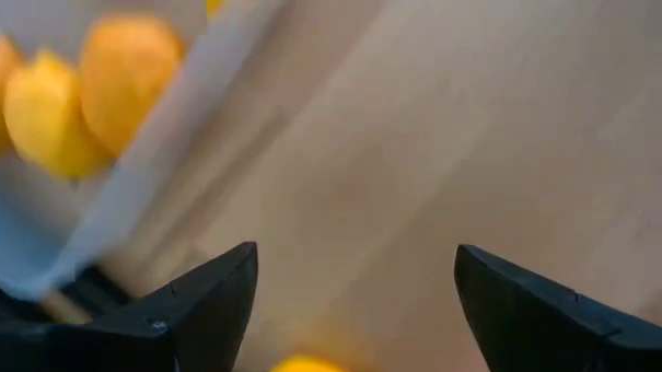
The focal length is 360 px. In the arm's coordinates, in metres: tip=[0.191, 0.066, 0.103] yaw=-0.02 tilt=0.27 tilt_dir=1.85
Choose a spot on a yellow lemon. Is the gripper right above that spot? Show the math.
Yellow lemon: pixel (55, 142)
Spot straight below the gripper: (347, 214)
Gap right in the picture ≈ -0.158 m
Gap up in the picture ≈ 0.043 m
Picture right, in the arm's axes = (cos(yaw), sin(yaw)) = (cos(-0.02), sin(-0.02)) = (1.000, -0.020)
Picture up, in the arm's axes = (-sin(yaw), cos(yaw)) = (0.020, 1.000)
Move = gap right × picture right + gap up × picture up = -0.158 × (1.000, -0.020) + 0.043 × (0.020, 1.000) = (-0.157, 0.046) m
Goal = tip + move = (0.191, 0.066) + (-0.157, 0.046) = (0.034, 0.112) m
Distance to move = √((-0.157)² + 0.046²) = 0.164 m
Lined up (within 0.02 m)? 0.164 ≥ 0.02, so no
